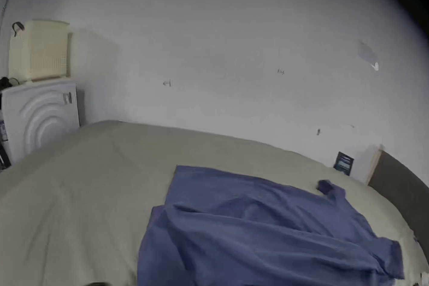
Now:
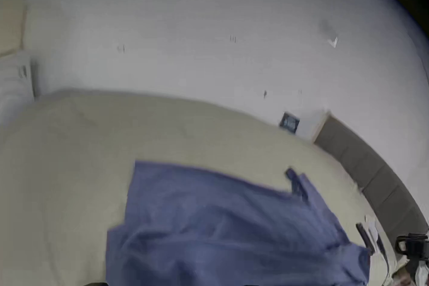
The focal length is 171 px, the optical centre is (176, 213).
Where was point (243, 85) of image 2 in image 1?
[295, 123]
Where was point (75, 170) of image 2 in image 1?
[91, 229]
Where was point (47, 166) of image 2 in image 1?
[61, 216]
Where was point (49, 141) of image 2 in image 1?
[73, 182]
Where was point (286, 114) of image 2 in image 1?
[340, 154]
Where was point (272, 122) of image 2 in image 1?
[326, 163]
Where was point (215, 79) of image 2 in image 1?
[266, 117]
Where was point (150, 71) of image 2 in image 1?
[197, 108]
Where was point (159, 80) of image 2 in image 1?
[207, 117]
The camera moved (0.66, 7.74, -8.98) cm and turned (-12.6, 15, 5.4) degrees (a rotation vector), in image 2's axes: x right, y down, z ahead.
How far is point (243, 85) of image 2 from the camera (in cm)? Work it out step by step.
In image 1: (295, 123)
Lens distortion: too large to triangulate
Depth ≈ 87.1 cm
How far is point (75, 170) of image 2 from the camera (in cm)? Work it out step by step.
In image 1: (91, 229)
Lens distortion: too large to triangulate
Depth ≈ 30.0 cm
